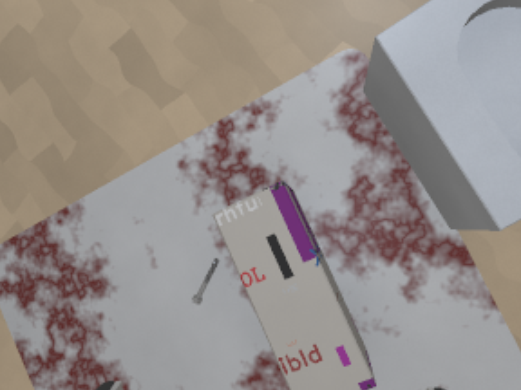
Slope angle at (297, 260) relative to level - 0 deg
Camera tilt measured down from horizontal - 78 deg
